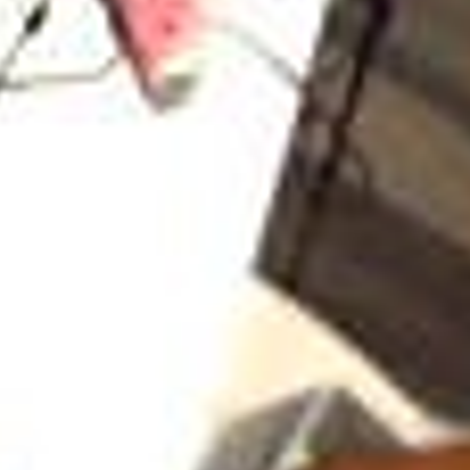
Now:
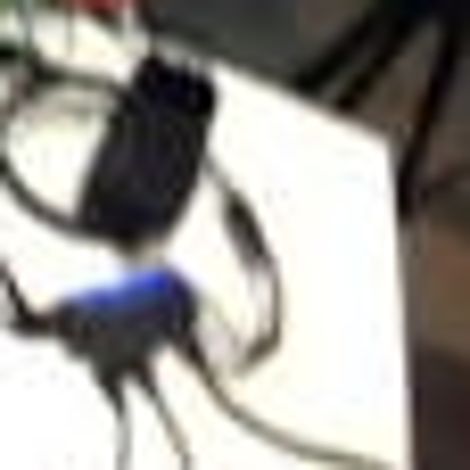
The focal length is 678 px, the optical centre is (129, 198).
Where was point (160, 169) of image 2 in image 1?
out of view
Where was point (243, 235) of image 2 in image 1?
out of view
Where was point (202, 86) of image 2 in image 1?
out of view
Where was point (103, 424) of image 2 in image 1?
out of view
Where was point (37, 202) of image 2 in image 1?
out of view
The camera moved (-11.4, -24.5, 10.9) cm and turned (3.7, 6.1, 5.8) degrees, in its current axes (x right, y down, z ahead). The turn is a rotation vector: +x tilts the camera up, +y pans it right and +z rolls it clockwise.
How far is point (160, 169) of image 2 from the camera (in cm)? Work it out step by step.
Same point in image 1: out of view, so can't triangulate
Depth ≈ 42.4 cm
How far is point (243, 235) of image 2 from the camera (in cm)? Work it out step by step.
Same point in image 1: out of view, so can't triangulate
Depth ≈ 47.7 cm
